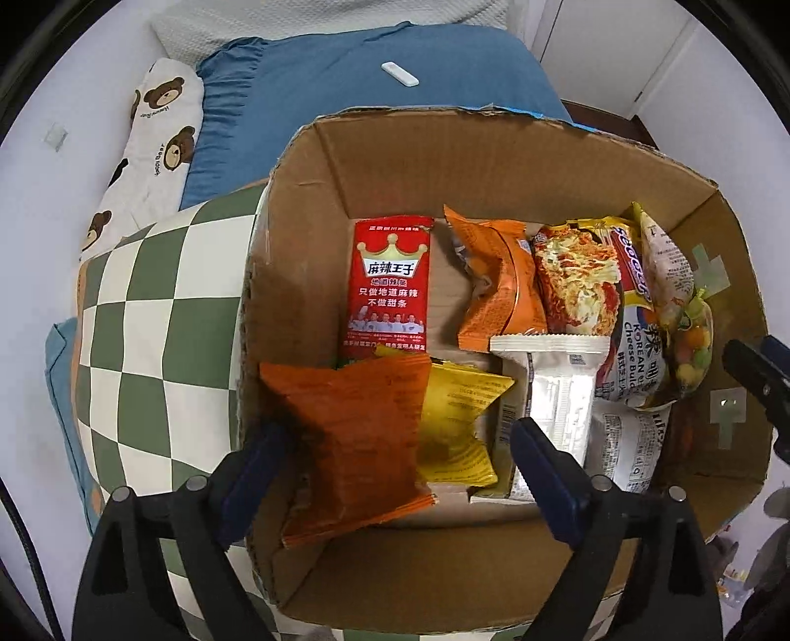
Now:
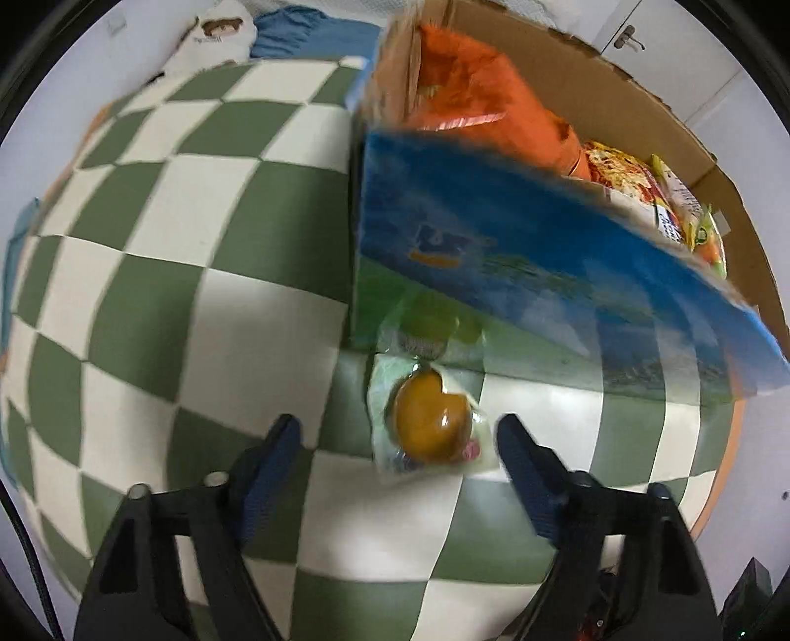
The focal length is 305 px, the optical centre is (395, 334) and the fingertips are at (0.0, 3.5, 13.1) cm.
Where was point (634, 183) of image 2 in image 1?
[597, 287]
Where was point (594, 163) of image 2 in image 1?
[547, 271]
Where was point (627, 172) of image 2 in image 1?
[589, 270]
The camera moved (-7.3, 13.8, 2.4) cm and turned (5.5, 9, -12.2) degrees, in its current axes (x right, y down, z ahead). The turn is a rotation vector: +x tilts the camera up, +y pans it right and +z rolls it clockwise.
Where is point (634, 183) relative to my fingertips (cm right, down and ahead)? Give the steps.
In image 1: (597, 287)
Lens distortion: too large to triangulate
Depth ≈ 16.1 cm
Right of the camera ≈ 18.9 cm
Down from the camera ≈ -11.9 cm
From the fingertips = (right, down, depth) - fingertips = (18.9, -11.9, 16.1) - (0.0, 3.5, 13.1) = (18.9, -15.4, 3.0) cm
Between the fingers? no
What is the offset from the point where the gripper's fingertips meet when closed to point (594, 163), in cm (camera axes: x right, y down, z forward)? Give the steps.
In image 1: (547, 271)
Lens distortion: too large to triangulate
Depth ≈ 17.4 cm
Right of the camera ≈ 15.8 cm
Down from the camera ≈ -13.5 cm
From the fingertips = (right, down, depth) - fingertips = (15.8, -13.5, 17.4) - (0.0, 3.5, 13.1) = (15.8, -17.0, 4.3) cm
Between the fingers? no
